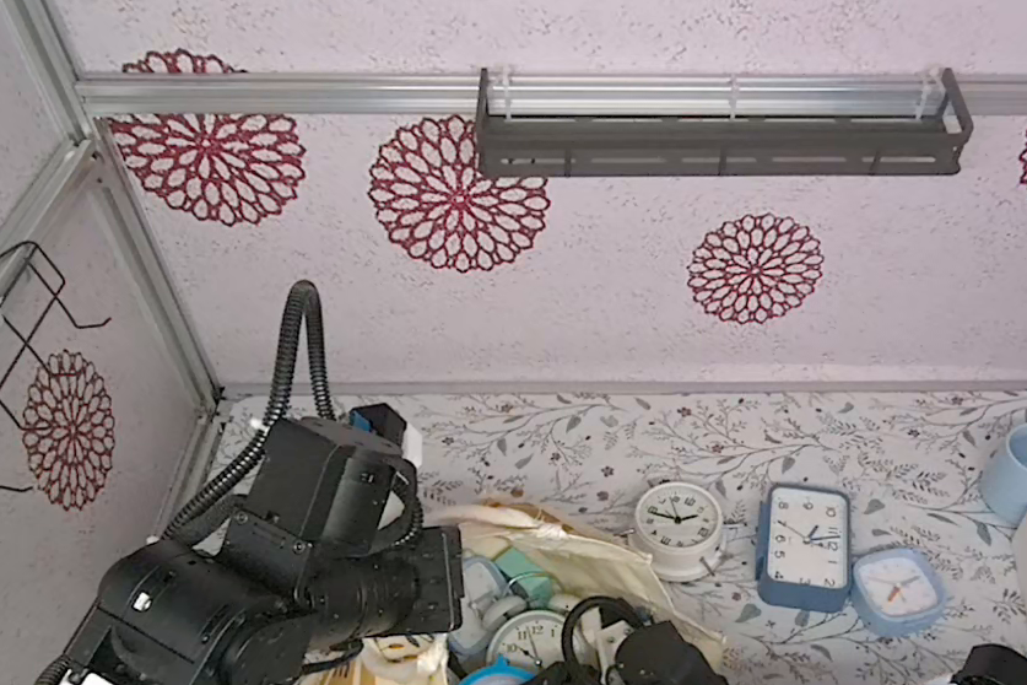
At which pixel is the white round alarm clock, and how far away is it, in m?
(684, 518), 1.050 m
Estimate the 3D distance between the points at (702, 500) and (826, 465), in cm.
19.9
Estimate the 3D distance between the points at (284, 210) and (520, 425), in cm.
38.3
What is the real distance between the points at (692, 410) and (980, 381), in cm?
41.4
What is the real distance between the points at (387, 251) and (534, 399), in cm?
26.7
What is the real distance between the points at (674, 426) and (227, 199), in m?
0.60
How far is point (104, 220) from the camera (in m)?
1.03
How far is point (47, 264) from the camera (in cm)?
86.0
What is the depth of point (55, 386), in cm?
94.4
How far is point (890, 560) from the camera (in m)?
1.04
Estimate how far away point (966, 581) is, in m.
1.05
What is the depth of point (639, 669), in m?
0.70
